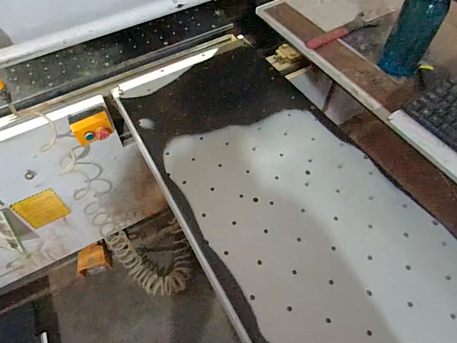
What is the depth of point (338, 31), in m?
0.873
